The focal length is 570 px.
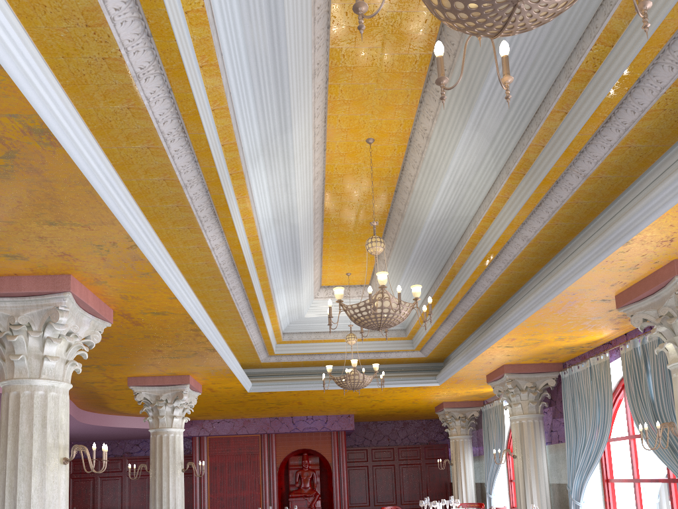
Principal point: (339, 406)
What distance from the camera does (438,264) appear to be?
8021mm

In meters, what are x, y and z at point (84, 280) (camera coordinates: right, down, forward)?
(-2.30, -1.14, 5.13)

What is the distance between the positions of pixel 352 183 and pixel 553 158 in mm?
2838

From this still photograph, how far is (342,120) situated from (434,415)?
13.0 metres

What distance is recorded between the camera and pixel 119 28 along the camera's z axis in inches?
120

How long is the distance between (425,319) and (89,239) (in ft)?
10.8

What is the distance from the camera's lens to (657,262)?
530cm

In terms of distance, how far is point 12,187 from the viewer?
352 cm

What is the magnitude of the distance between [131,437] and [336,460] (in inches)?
256

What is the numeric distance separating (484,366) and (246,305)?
4.45 meters

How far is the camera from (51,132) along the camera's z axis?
3001mm

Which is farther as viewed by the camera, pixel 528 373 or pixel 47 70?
pixel 528 373

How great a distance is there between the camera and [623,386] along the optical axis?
354 inches

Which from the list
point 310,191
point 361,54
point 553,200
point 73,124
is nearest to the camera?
point 73,124

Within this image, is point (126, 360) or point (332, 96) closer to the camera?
point (332, 96)

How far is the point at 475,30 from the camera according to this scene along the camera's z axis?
202 cm

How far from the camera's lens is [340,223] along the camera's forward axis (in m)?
7.98

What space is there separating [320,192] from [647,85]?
398 centimetres

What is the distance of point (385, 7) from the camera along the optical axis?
4.36 metres

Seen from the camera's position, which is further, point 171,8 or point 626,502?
point 626,502

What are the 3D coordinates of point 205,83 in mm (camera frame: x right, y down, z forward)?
(-914, -2212, 3884)

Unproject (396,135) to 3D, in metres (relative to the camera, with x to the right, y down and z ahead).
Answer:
(0.61, -2.87, 5.99)

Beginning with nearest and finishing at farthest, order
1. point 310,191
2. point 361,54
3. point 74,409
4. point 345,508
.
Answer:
point 361,54
point 310,191
point 74,409
point 345,508
